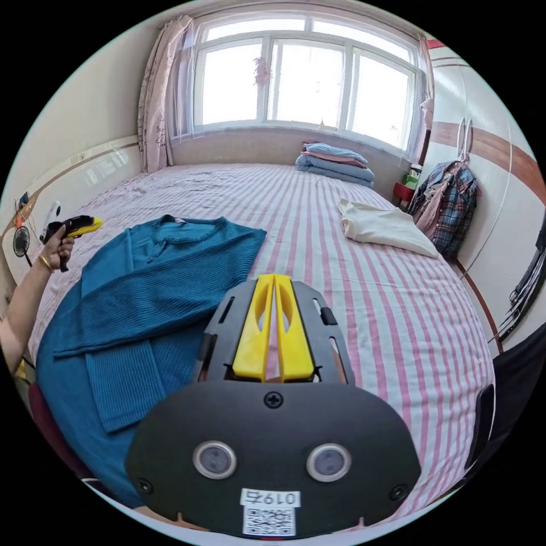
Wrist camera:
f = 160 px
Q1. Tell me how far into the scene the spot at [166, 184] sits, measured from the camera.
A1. Roughly 0.944 meters from the viewpoint.

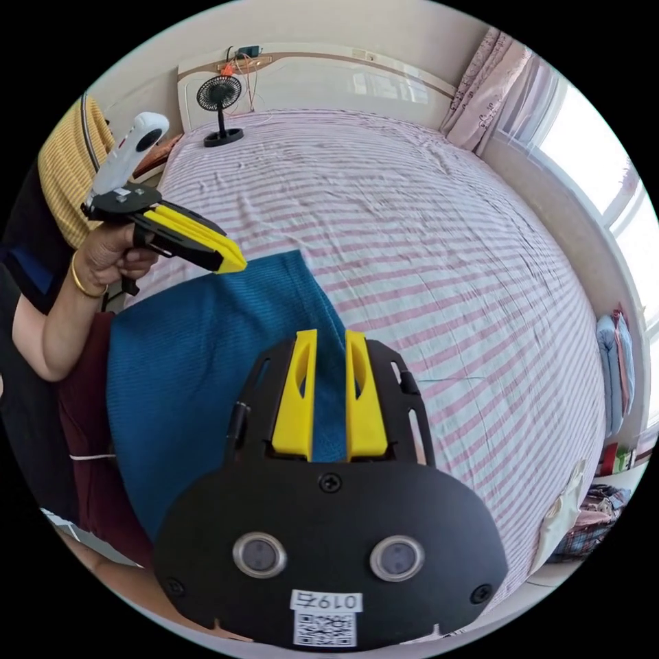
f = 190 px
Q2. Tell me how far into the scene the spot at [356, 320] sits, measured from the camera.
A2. Roughly 0.281 meters from the viewpoint.

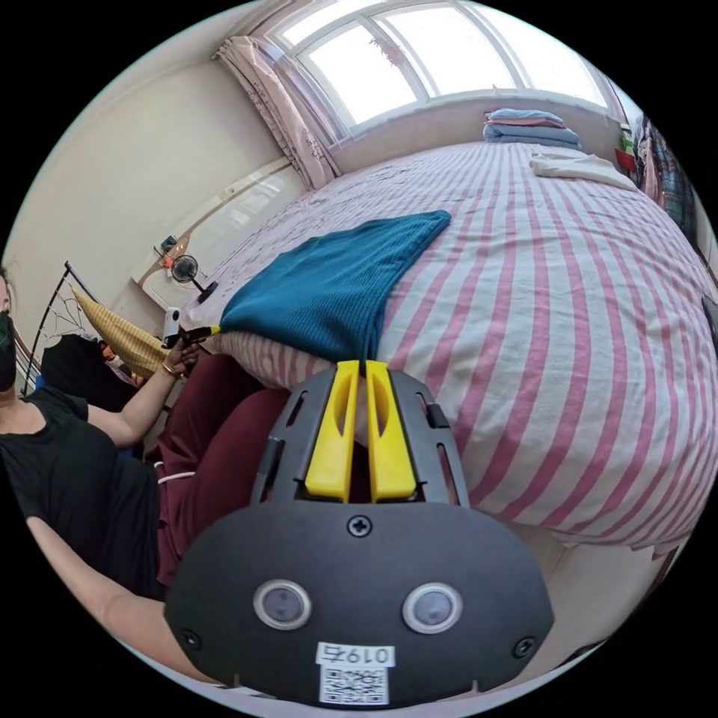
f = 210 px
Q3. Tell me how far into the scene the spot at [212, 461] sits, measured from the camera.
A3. Roughly 0.262 meters from the viewpoint.

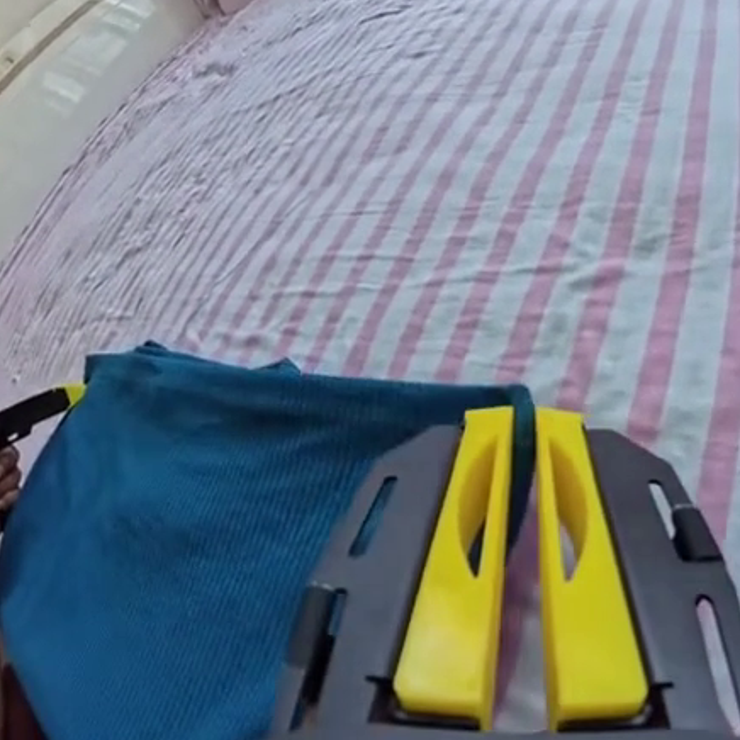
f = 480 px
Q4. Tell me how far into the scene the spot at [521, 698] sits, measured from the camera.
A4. Roughly 0.179 meters from the viewpoint.

